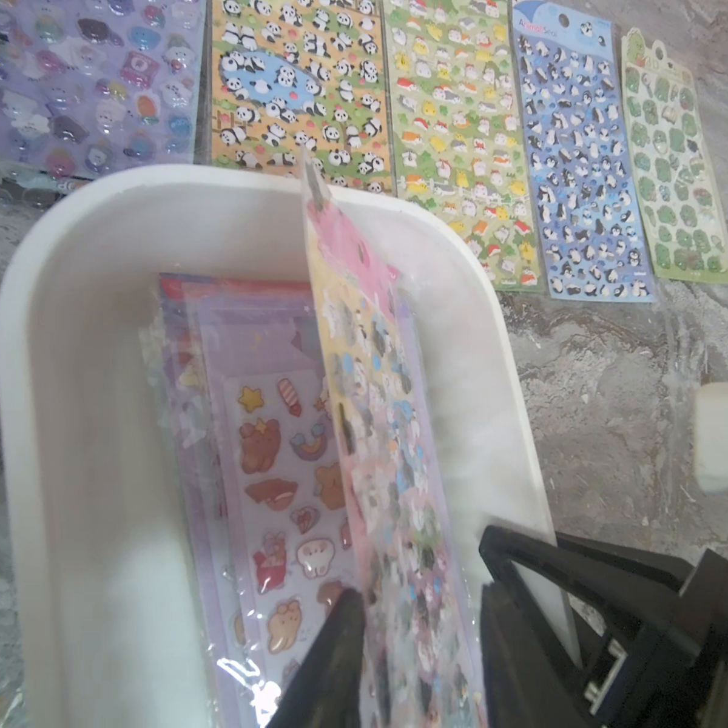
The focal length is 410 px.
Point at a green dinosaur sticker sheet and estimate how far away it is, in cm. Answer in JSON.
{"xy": [682, 205], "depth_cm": 32.6}
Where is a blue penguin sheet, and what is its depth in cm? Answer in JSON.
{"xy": [576, 138], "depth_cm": 29.6}
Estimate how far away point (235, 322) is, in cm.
16.4
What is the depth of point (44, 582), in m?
0.10
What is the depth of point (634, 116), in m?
0.32
